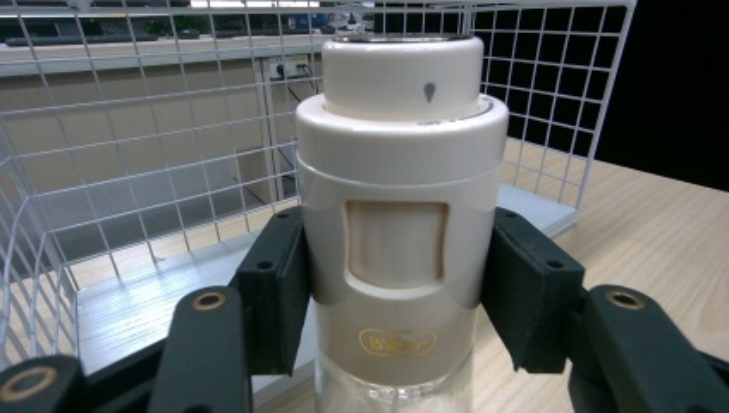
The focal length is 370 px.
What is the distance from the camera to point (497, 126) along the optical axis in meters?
0.07

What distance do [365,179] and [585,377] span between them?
5.4 cm

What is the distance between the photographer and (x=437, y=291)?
72mm

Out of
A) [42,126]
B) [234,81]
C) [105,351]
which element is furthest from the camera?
[234,81]

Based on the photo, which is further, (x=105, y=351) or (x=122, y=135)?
(x=122, y=135)

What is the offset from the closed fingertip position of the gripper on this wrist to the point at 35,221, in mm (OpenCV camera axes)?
(-213, 1, 115)

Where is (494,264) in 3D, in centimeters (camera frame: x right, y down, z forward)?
(3.0, 1.3, 8.6)

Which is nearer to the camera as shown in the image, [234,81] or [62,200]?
[62,200]

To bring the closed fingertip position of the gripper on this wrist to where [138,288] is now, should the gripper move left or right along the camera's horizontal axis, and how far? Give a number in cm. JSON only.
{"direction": "left", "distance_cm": 17.4}

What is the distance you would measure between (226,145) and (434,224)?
152.5cm

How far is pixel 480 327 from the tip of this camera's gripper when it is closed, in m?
0.16

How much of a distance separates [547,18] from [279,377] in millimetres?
1179

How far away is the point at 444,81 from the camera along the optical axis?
6.0 cm

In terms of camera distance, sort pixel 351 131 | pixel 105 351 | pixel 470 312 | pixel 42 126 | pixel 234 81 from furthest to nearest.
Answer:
pixel 234 81, pixel 42 126, pixel 105 351, pixel 470 312, pixel 351 131

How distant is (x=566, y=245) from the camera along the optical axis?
32.5 centimetres

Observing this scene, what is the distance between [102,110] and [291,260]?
1.43m

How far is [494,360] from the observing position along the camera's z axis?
0.718 ft

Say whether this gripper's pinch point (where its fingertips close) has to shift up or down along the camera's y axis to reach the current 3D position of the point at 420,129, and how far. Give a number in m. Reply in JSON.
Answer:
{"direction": "up", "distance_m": 0.020}

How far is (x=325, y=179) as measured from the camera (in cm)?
6.7

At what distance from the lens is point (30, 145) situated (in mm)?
1124

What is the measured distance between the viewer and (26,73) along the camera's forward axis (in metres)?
1.05

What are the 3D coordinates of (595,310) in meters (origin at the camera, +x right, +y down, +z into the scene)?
(0.039, 0.018, 0.063)

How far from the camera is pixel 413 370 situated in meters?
0.08

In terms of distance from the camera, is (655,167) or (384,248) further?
(655,167)

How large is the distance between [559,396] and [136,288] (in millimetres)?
283

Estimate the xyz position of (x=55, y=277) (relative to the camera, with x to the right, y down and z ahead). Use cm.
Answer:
(-24.0, 5.5, 28.7)

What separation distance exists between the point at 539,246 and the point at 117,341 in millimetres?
251
